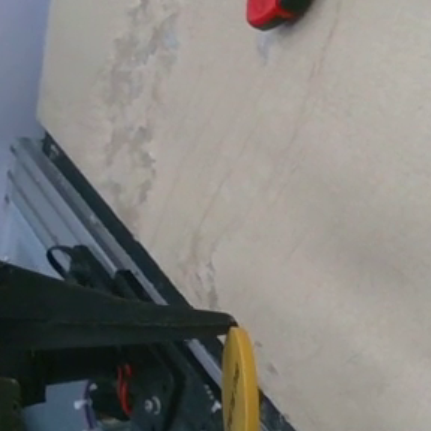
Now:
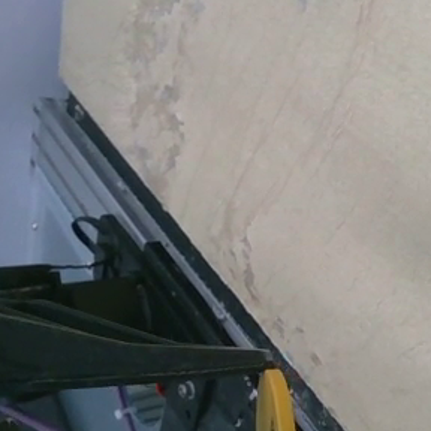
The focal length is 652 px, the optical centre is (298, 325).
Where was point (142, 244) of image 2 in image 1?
[113, 272]
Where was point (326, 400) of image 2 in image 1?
[282, 407]
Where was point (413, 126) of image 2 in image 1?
[357, 162]
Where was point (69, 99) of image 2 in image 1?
[45, 139]
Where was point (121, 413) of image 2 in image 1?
out of view
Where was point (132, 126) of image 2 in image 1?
[107, 163]
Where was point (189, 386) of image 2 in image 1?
[155, 402]
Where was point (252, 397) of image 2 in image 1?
[214, 409]
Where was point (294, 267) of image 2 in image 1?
[254, 287]
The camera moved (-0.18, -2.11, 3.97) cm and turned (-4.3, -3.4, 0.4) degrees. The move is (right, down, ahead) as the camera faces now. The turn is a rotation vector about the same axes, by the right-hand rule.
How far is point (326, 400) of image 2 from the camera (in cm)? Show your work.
Same point in image 1: (282, 407)
Lens distortion: small
Corrected for the turn = (282, 407) rotated by (4.3, 3.4, -0.4) degrees = (321, 358)
Disparity in y = 358 − 400 = -42 px
Pixels from centre = 358 − 325 = 33 px
Depth = (focal length × move down − pixels from centre × move ahead) / disparity = (652 × (-2.11) − 33 × 3.97) / (-42) = (-1375.72 − 131.01) / (-42) = -1506.73 / (-42) = 35.9 cm
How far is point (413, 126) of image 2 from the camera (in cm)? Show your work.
Same point in image 1: (357, 162)
Lens distortion: small
Corrected for the turn = (357, 162) rotated by (4.3, 3.4, -0.4) degrees = (397, 107)
Disparity in y = 107 − 126 = -19 px
Pixels from centre = 107 − 325 = -218 px
Depth = (focal length × move down − pixels from centre × move ahead) / disparity = (652 × (-2.11) − (-218) × 3.97) / (-19) = (-1375.72 − (-865.46)) / (-19) = -510.26 / (-19) = 26.9 cm
